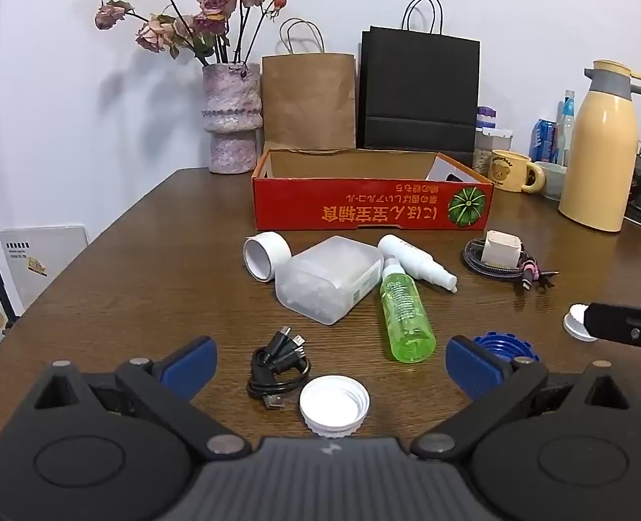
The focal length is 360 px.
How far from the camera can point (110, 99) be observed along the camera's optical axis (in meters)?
0.741

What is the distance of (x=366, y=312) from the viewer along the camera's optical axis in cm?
30.8

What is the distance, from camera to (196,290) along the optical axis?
334 millimetres

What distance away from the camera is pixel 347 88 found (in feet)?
2.364

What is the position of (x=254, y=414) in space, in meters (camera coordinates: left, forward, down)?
(0.042, 0.209, 0.097)

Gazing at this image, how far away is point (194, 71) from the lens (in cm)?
73.3

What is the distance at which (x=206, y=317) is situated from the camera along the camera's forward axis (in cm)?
29.8

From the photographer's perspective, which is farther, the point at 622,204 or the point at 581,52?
the point at 581,52

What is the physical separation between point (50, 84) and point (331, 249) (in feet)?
3.176

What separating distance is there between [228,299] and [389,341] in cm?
15.4

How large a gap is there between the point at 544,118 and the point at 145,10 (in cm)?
109.5

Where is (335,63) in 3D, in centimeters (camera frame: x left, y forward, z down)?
(-3.0, 69.5, -42.6)

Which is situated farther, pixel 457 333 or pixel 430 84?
pixel 430 84

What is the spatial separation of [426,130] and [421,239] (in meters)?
0.374

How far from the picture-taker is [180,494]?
0.146 feet

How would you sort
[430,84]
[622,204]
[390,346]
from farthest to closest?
1. [430,84]
2. [622,204]
3. [390,346]

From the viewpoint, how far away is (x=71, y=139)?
2.538 feet
